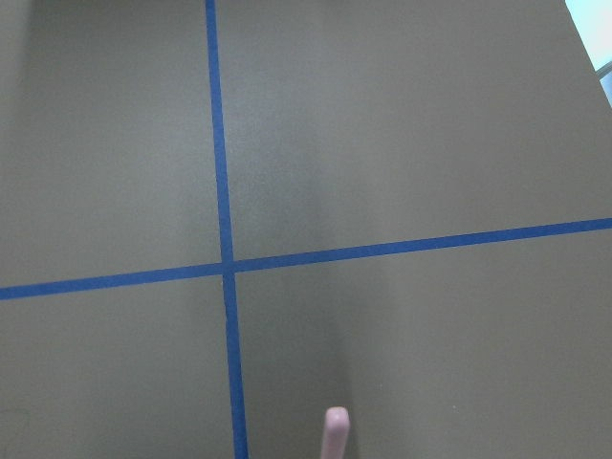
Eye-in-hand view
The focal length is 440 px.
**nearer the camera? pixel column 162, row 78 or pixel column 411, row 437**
pixel column 411, row 437

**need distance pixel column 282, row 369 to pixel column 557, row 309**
23.6 centimetres

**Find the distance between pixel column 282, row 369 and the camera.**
34.6 centimetres

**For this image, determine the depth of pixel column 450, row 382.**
34.8 centimetres

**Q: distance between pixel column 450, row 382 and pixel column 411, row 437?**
5.2 centimetres

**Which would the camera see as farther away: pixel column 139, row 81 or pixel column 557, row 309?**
pixel column 139, row 81

